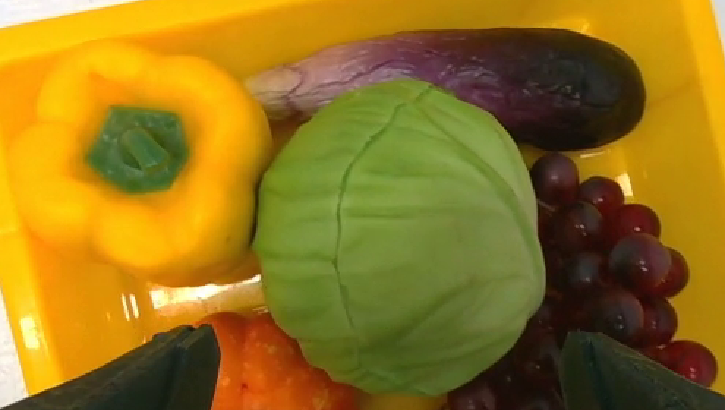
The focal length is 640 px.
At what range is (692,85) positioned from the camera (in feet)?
0.718

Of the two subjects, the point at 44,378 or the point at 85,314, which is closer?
the point at 44,378

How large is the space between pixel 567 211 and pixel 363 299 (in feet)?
0.354

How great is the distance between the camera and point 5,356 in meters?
0.252

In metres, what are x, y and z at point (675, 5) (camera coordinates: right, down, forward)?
(0.109, -0.069, 0.219)

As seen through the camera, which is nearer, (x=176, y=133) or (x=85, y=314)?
(x=176, y=133)

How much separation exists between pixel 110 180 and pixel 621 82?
0.178 metres

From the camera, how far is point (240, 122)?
18.9 cm

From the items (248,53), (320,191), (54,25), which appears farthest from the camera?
(248,53)

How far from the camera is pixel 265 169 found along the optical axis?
7.77 inches

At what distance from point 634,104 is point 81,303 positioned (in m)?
0.210

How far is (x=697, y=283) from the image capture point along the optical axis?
0.230 meters

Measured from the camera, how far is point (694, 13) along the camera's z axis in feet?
0.711

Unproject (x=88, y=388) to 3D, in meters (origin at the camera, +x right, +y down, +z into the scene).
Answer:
(-0.043, 0.029, 0.101)

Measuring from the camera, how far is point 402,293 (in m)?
0.167

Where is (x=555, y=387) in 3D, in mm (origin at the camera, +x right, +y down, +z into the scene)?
(68, 64, 214)

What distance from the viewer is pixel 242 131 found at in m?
0.189

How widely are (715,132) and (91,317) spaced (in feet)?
0.733

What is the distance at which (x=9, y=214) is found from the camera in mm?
198

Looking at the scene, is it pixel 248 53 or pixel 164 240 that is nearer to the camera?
pixel 164 240

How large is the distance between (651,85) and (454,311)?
0.133m

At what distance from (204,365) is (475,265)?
75 mm

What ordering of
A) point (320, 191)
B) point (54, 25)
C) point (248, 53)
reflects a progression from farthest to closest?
1. point (248, 53)
2. point (54, 25)
3. point (320, 191)
